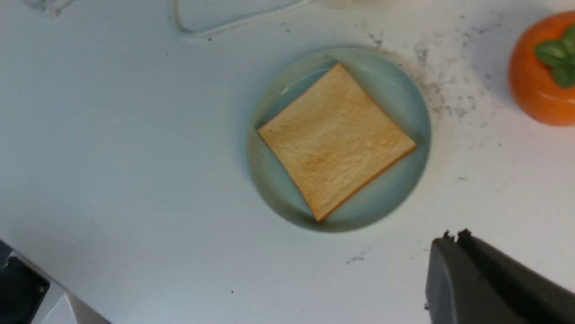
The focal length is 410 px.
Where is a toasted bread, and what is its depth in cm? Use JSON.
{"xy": [332, 136], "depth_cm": 37.7}
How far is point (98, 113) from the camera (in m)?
0.541
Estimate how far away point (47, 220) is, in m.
0.524
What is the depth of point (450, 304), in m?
0.083
